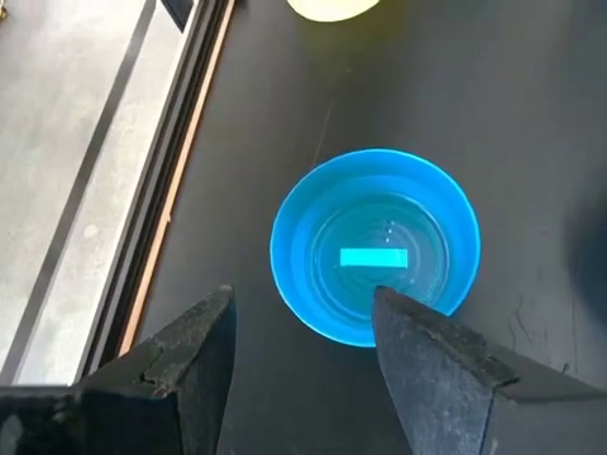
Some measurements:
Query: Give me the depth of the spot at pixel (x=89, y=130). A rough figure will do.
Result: Around 159 cm
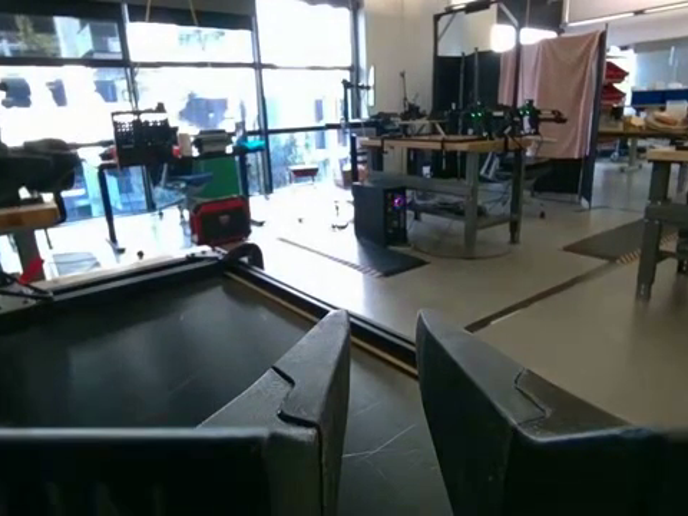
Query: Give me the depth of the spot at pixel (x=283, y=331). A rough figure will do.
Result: Around 57 cm
